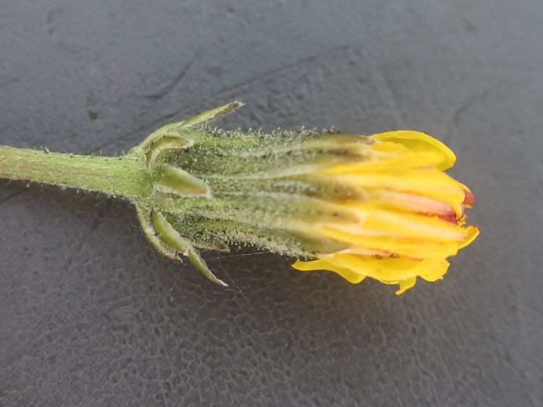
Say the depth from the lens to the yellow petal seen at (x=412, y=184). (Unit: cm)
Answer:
4.3
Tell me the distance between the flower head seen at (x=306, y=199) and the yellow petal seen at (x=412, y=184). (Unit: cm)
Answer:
0.6
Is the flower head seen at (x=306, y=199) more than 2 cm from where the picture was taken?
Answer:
yes
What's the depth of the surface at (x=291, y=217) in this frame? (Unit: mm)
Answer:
44
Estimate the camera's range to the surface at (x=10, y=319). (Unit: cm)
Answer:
5.3
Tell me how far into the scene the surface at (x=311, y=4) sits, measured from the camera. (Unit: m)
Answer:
0.059
